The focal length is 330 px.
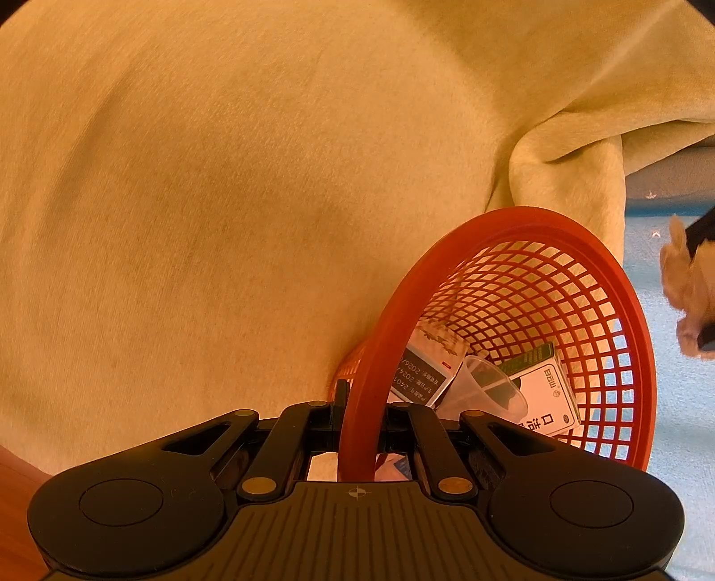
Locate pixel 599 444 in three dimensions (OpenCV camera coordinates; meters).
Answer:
(0.157, 0.090, 0.148)

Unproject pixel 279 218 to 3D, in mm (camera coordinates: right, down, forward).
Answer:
(-60, -67, 244)

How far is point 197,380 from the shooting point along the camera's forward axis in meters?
0.22

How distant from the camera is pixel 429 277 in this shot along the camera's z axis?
9.5cm

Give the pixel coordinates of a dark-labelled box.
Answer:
(422,371)

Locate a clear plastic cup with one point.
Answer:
(487, 389)

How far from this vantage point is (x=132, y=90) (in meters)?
0.16

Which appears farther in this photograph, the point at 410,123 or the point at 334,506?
the point at 410,123

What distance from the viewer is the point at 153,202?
0.19m

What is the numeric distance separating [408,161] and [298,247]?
157mm

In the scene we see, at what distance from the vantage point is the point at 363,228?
0.29m

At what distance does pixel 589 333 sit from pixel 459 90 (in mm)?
371

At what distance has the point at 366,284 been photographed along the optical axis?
29.6cm

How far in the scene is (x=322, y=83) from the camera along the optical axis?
0.25 meters

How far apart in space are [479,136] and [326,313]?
33.4 cm

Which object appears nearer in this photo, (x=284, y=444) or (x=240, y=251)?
(x=284, y=444)

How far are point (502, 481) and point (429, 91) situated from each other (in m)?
0.41

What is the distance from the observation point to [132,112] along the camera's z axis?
0.538ft

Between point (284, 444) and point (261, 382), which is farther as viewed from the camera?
point (261, 382)
